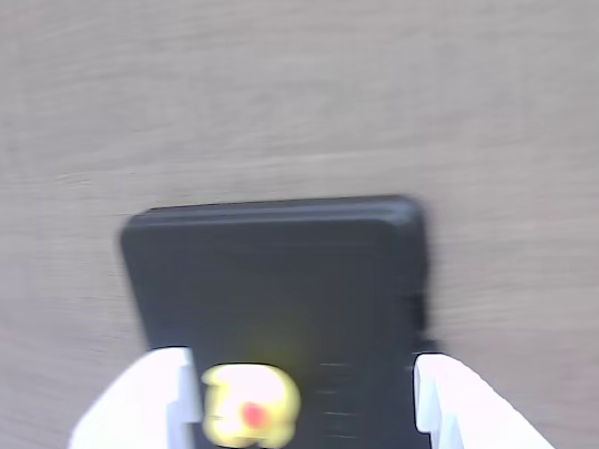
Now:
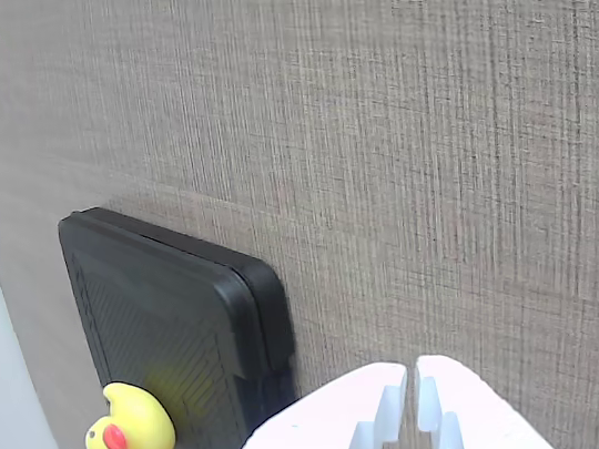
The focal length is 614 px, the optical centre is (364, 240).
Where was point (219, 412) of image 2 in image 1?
[377, 346]
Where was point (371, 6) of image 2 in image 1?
out of view
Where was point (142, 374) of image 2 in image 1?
[254, 354]
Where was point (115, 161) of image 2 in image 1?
[187, 152]
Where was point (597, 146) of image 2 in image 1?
out of view
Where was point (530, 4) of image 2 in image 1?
out of view
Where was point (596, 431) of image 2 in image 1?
out of view
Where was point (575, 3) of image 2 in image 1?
out of view
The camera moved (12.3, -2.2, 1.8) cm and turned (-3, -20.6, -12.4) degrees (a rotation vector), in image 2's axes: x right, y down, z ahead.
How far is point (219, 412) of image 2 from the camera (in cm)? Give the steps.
Same point in image 1: (377, 346)
Lens distortion: too large to triangulate
Depth by eye ≈ 19.0 cm
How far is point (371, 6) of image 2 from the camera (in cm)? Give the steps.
Same point in image 1: out of view, so can't triangulate
Depth by eye ≈ 12.6 cm
